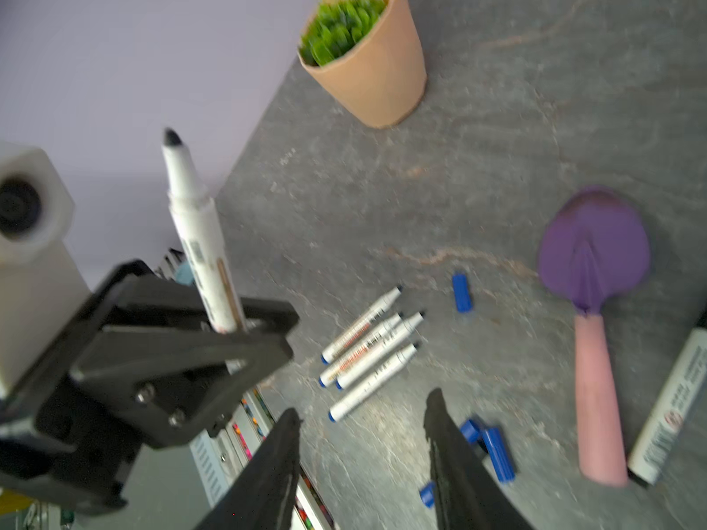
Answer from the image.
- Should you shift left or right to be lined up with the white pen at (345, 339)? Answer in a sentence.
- To reach the white pen at (345, 339), the hand has to go left.
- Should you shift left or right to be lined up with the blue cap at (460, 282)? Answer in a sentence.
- To reach the blue cap at (460, 282), the hand has to go right.
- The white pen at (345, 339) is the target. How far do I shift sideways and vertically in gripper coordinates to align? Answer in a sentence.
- Aligning the claw with the white pen at (345, 339) in the end effector's frame takes 1.8 centimetres to the left and 14.6 centimetres down.
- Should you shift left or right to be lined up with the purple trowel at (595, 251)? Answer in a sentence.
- To reach the purple trowel, the hand has to go right.
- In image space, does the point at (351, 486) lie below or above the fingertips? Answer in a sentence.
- In the camera image, the point at (351, 486) is below the fingertips.
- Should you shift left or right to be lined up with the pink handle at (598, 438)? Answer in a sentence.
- To reach the pink handle, the hand has to go right.
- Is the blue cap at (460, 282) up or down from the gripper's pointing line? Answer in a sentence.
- To aim directly at the blue cap at (460, 282), the end effector must shift, in its own frame, down.
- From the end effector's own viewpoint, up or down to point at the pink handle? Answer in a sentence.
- The gripper, to aim squarely at the pink handle, must move in the image down.
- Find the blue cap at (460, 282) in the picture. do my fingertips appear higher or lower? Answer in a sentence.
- The fingertips are lower in the picture.
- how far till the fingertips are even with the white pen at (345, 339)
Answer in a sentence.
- Only counting the approach direction, the white pen at (345, 339) is forward of the fingertip plane by 20.2 centimetres.
